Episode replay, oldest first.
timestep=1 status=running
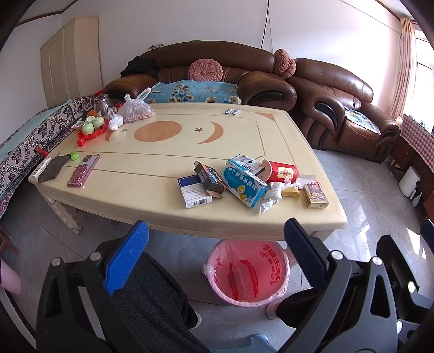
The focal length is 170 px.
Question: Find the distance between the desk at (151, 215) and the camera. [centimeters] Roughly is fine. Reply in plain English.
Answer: That's 36 centimeters.

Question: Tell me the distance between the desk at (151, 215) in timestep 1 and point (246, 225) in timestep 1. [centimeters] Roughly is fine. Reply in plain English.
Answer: About 22 centimeters apart.

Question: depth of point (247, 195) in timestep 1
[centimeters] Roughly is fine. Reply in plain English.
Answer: It's 36 centimeters away.

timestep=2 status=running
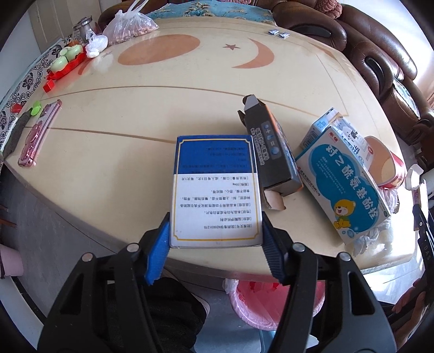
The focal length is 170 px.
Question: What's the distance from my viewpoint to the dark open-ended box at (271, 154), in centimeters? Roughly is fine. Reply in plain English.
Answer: Close to 13 centimeters.

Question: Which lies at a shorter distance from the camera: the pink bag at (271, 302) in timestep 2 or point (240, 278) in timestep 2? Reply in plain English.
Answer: Point (240, 278) in timestep 2, by the look of it.

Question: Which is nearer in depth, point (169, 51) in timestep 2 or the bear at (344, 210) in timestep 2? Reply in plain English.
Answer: I'd say the bear at (344, 210) in timestep 2.

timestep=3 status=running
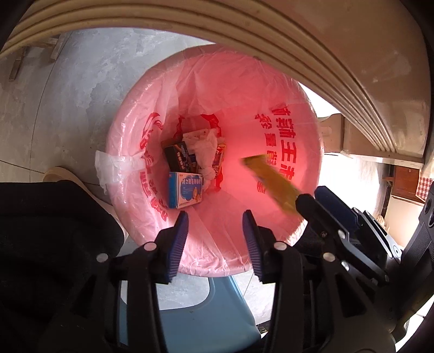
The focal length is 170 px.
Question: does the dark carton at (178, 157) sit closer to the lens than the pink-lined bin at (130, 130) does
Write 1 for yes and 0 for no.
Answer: 0

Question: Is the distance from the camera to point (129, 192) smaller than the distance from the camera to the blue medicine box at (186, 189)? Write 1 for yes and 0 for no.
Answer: 1

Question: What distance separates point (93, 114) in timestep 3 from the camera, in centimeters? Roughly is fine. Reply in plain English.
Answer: Point (93, 114) in timestep 3 sits about 30 centimeters away.

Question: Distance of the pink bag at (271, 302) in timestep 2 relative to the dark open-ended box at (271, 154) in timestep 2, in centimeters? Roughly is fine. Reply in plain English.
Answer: That's roughly 47 centimeters.

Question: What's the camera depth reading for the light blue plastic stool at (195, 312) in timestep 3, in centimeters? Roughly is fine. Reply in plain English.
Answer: It's 23 centimeters away.

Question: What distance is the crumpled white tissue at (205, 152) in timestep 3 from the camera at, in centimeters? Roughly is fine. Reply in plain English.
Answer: The crumpled white tissue at (205, 152) in timestep 3 sits about 36 centimeters away.

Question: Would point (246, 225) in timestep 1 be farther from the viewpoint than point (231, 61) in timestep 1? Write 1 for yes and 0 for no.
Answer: 0

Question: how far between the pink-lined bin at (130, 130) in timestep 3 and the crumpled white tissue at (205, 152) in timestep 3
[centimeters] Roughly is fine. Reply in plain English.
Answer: They're about 24 centimeters apart.

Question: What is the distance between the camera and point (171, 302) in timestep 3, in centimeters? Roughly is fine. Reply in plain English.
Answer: 45 centimeters.

